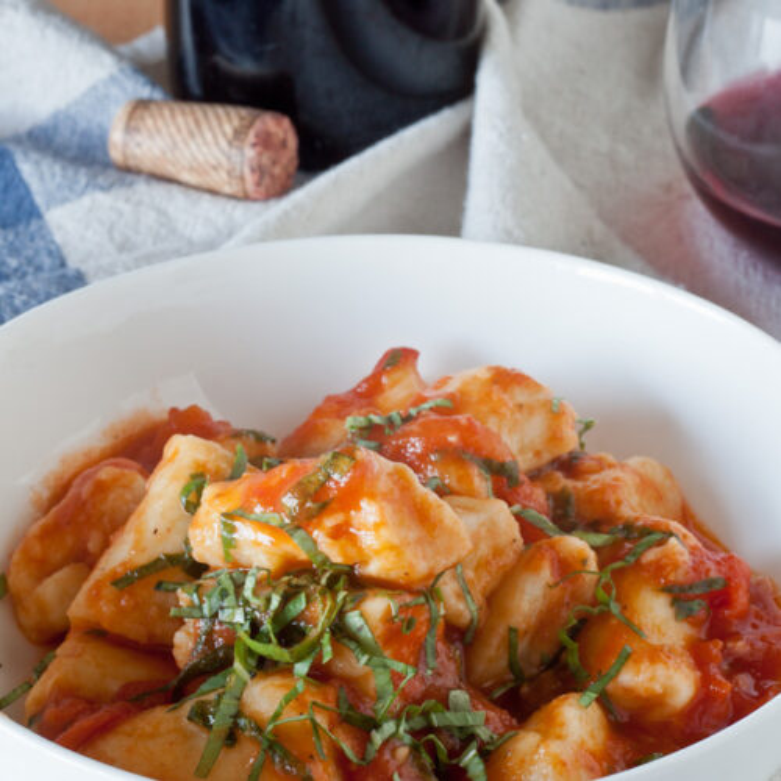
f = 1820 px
### Is it the case that the wine cork is closer to the camera than the surface at (x=642, y=617)?
No

### What's the distance to the surface at (x=764, y=410) from the camera position?
319 millimeters

### Okay, how far behind the surface at (x=138, y=347) does the surface at (x=480, y=216) sit?
64 millimeters

### how far is the wine cork near (x=206, y=146) from the surface at (x=764, y=410) in real life
147 millimeters

